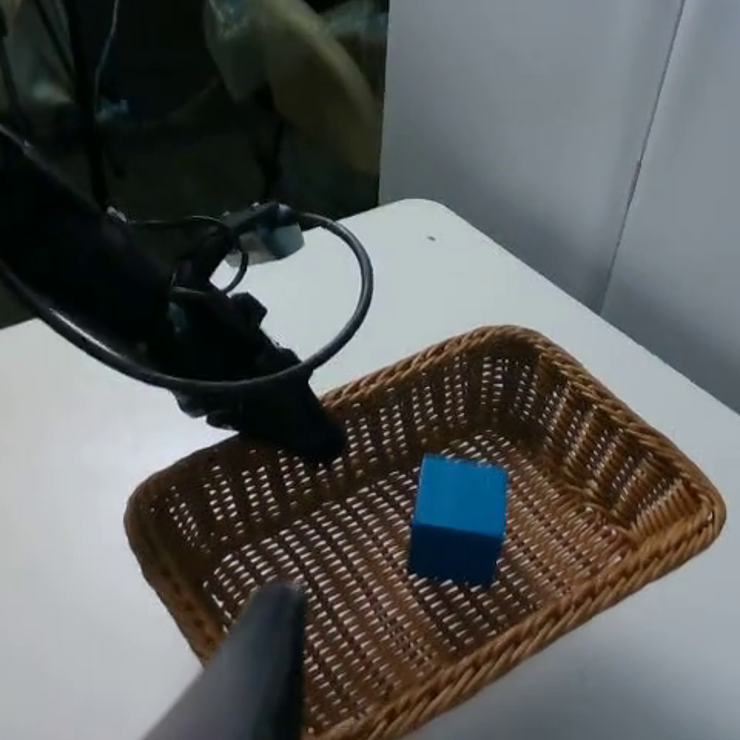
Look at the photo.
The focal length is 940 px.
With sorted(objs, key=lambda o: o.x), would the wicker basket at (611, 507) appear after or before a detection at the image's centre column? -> after
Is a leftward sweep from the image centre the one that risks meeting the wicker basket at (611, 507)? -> no
